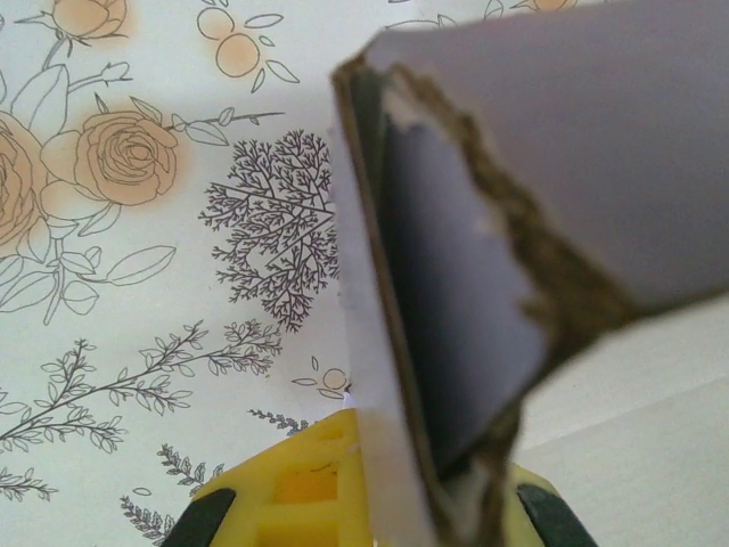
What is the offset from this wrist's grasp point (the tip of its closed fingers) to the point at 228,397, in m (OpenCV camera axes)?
(-0.046, 0.004, 0.045)

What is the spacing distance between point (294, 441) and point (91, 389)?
0.086 metres

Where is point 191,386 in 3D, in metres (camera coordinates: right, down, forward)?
(-0.054, 0.035, 0.136)

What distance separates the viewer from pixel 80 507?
0.133 meters

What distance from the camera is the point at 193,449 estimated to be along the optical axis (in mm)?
138

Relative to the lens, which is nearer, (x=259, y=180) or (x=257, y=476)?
(x=257, y=476)

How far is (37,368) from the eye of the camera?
12.6cm

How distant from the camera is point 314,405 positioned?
145 millimetres

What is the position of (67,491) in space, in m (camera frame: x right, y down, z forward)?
(-0.090, 0.065, 0.132)

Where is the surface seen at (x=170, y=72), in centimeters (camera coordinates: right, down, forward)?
(-5.6, -5.7, 12.4)

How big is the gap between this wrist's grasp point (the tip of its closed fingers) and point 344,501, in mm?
34

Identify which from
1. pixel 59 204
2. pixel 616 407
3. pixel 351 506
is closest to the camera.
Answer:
pixel 351 506

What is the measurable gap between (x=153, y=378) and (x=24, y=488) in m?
0.048

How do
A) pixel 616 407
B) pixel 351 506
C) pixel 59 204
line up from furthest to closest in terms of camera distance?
pixel 616 407, pixel 59 204, pixel 351 506

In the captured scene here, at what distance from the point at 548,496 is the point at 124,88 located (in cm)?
13.8

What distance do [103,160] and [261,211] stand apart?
45mm

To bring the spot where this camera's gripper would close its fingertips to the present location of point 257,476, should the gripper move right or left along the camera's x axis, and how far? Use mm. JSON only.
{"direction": "left", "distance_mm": 19}

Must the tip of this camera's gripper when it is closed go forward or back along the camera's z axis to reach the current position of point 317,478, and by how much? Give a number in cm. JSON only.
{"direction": "back", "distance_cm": 2.2}

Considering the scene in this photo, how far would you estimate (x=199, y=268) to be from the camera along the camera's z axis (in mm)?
132

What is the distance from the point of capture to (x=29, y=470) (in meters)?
0.129

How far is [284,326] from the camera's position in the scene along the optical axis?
139mm

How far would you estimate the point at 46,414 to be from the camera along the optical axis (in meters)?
0.128

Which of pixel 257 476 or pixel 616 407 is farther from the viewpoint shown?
pixel 616 407

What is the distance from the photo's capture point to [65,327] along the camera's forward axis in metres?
0.126

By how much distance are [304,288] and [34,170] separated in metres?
0.081

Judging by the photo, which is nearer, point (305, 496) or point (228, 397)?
point (305, 496)

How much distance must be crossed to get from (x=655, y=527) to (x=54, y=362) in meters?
0.192
